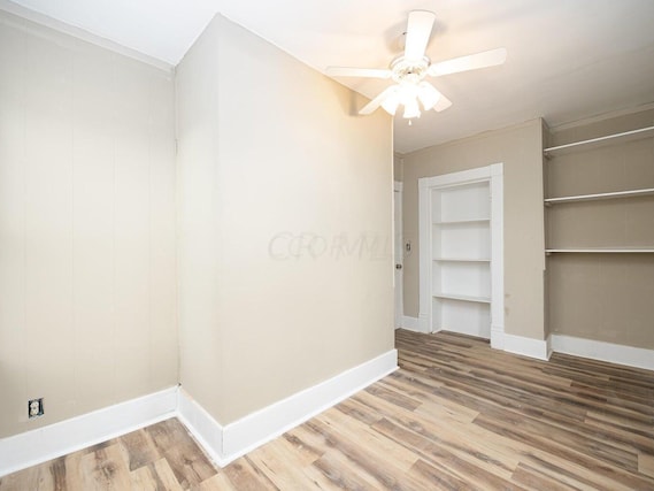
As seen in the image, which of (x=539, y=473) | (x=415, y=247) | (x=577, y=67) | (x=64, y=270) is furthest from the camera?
(x=415, y=247)

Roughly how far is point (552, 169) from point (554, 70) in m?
1.37

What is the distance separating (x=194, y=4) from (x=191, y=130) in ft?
2.19

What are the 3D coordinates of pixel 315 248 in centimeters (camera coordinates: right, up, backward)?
(-8, -2, -218)

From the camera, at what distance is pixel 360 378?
96.9 inches

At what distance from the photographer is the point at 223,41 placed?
1.71 m

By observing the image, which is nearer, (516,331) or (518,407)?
(518,407)

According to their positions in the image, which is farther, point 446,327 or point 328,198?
point 446,327

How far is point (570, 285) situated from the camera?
10.2ft

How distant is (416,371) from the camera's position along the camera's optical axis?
276 centimetres

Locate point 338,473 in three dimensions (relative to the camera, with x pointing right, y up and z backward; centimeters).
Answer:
(6, -117, -155)

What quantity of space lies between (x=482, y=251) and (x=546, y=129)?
1.51 meters

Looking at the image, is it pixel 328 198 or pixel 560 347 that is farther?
pixel 560 347

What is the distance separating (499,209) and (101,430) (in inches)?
153

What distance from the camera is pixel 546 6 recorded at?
1603mm

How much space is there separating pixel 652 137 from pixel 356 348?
3.31 metres

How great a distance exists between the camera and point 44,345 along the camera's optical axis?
5.75 feet

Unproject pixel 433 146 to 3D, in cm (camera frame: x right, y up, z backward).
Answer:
(140, 128, -384)

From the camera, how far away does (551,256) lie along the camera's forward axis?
3211 millimetres

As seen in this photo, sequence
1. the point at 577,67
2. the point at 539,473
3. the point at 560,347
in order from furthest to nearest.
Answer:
1. the point at 560,347
2. the point at 577,67
3. the point at 539,473

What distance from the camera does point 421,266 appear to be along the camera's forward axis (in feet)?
13.1

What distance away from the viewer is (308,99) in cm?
214

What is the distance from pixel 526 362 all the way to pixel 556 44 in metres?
2.71
